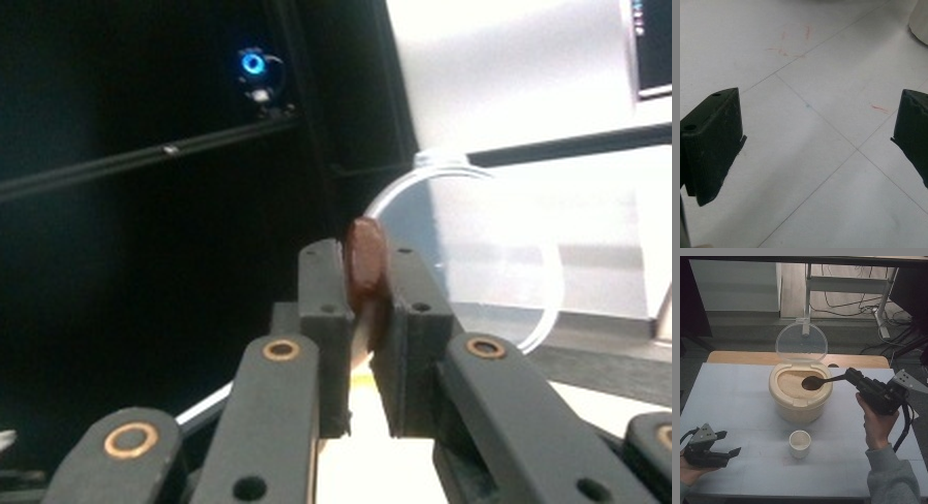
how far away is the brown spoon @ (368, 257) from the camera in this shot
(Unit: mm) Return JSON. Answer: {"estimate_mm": 93}
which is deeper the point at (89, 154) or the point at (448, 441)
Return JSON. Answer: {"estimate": "point at (89, 154)"}
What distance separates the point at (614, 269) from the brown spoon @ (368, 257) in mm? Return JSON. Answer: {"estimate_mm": 1929}
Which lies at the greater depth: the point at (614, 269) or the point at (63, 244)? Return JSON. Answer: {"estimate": "point at (614, 269)"}
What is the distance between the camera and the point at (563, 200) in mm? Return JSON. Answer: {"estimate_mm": 1732}
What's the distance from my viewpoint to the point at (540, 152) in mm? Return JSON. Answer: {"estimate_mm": 1130}
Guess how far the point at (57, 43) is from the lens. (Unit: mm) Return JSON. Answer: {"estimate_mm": 1042}
